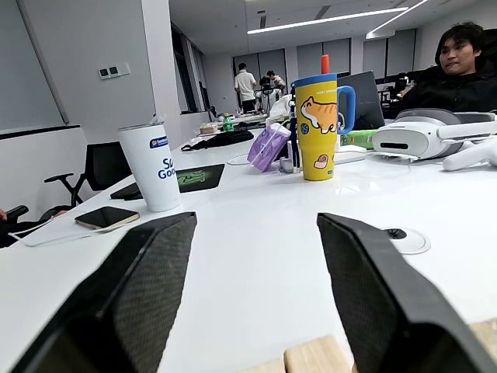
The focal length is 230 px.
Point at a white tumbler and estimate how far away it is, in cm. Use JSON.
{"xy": [144, 141], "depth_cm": 42.2}
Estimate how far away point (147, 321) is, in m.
0.06
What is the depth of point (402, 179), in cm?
45.5
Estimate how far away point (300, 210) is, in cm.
38.8
